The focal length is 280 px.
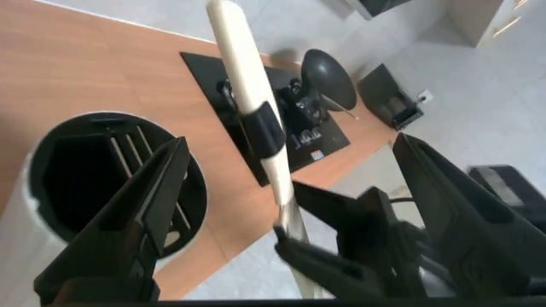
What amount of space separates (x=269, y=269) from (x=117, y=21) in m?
1.382

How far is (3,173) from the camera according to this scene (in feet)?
1.033

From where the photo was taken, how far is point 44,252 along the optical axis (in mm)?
175

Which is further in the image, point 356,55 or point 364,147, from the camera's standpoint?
point 356,55

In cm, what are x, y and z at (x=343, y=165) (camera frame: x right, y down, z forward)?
(26.9, 4.0, 103.7)

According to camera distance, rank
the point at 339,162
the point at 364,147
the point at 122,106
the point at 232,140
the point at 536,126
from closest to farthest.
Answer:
the point at 122,106, the point at 232,140, the point at 339,162, the point at 364,147, the point at 536,126

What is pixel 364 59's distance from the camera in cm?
171.5

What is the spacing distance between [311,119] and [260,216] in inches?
18.37

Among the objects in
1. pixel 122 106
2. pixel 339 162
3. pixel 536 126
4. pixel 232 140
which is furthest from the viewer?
pixel 536 126

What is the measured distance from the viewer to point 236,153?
65.4 centimetres

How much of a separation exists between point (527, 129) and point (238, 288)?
186.6 cm

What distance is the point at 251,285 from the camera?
142.0 cm

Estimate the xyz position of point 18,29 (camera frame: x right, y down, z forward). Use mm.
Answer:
(-394, -196, 426)

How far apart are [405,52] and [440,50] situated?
211mm

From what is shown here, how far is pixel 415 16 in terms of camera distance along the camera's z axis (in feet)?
4.967

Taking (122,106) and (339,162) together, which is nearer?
(122,106)

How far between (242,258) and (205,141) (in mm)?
1016

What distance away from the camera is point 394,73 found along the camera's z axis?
194.3cm

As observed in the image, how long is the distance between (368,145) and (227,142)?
0.933 metres

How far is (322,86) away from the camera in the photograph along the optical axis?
1095 mm

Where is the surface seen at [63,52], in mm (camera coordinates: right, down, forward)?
(-351, -174, 462)

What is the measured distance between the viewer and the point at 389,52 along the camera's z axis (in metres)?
1.848

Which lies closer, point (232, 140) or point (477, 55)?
point (232, 140)
